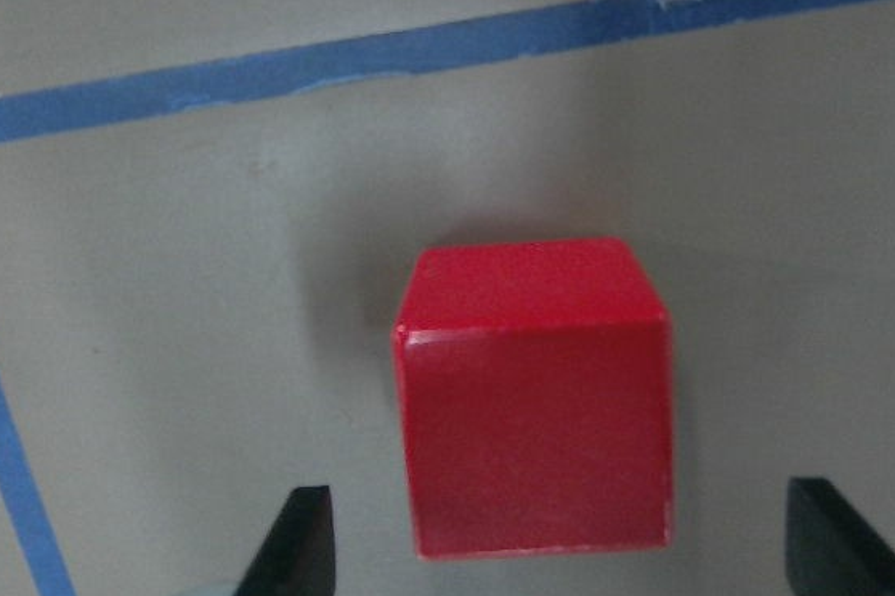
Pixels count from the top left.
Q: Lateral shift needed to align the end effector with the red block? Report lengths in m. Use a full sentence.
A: The left/right gap between the gripper fingers and the red block measures 0.006 m left.
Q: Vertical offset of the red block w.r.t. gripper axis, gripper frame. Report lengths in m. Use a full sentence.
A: To line the gripper up with the red block in its own frame, it must move 0.041 m up.
